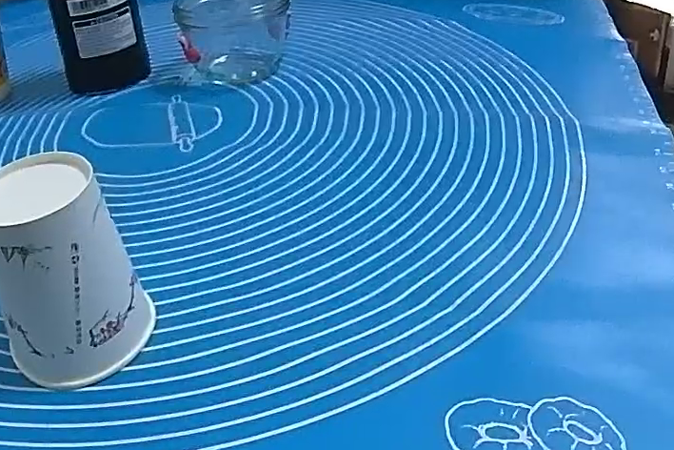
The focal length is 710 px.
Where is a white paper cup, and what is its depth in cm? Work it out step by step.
Pixel: (78, 316)
Edge pixels: (25, 157), (99, 380)
Span in the image = √((99 - 25)² + (380 - 157)²) = 235 px
True span ≈ 9.7 cm
Distance from the camera = focal length · true span / span in the image = 710 · 9.7 / 235 = 29.3 cm
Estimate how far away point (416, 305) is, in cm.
30.6
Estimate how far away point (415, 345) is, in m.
0.29
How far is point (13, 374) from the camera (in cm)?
30.3
